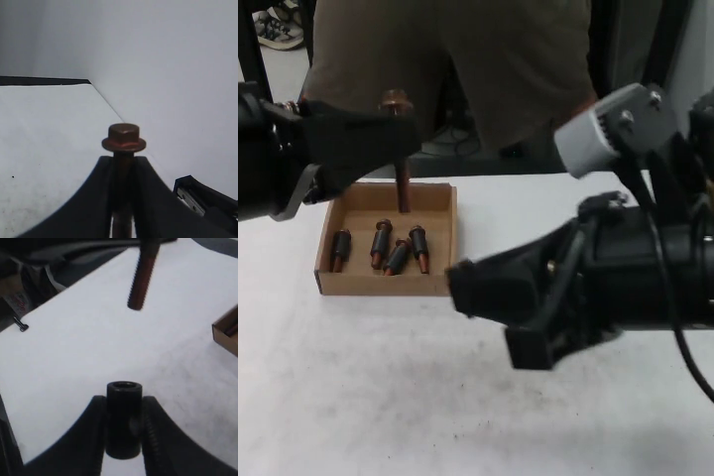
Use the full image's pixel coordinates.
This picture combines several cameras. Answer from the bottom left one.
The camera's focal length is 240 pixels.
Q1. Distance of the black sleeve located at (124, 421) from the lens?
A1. The camera is 0.108m from the black sleeve located at (124, 421).

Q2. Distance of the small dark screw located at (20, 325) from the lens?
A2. The camera is 0.655m from the small dark screw located at (20, 325).

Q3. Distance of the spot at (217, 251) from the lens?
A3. The camera is 0.578m from the spot at (217, 251).

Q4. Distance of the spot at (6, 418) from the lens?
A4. The camera is 0.489m from the spot at (6, 418).

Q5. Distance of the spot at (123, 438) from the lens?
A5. The camera is 0.109m from the spot at (123, 438).

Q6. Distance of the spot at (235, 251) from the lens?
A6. The camera is 0.556m from the spot at (235, 251).

